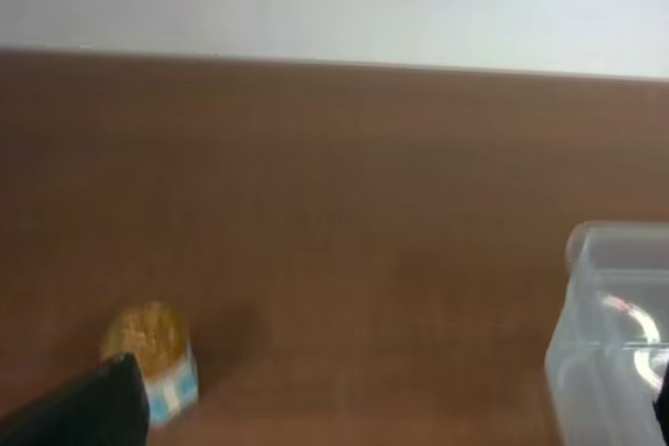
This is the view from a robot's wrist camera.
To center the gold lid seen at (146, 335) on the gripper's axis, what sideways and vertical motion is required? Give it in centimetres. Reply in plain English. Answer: Move the gripper 12.8 cm left and 10.5 cm down.
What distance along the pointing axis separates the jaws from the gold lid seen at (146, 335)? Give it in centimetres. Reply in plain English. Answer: About 13.1 cm.
